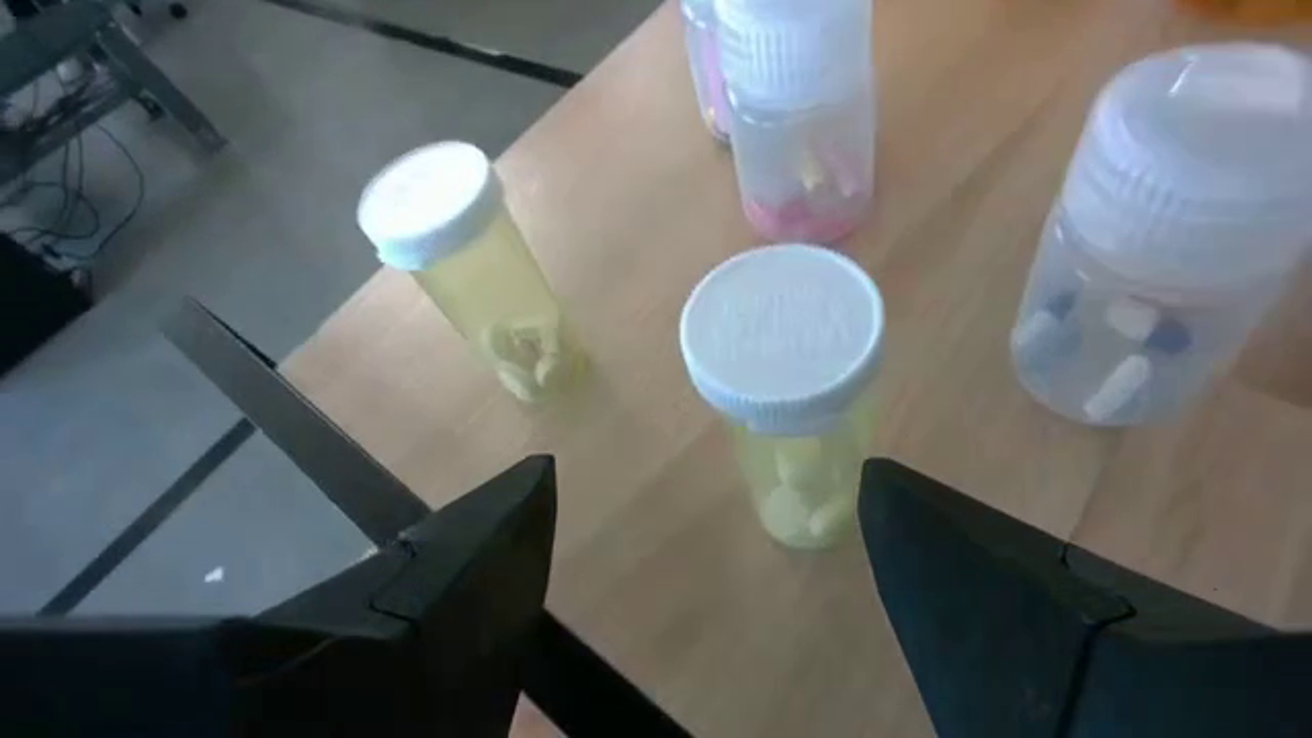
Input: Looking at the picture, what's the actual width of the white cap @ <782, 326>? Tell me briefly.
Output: A grasp on the white cap @ <782, 326> requires a jaw opening of about 2.6 centimetres.
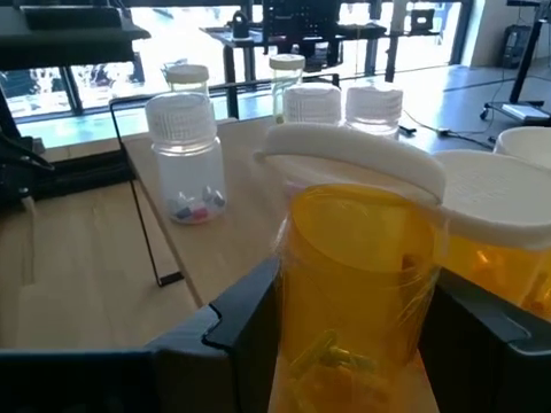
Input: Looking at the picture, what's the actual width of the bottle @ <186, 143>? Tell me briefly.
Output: A grasp on the bottle @ <186, 143> requires a jaw opening of about 3.1 centimetres.
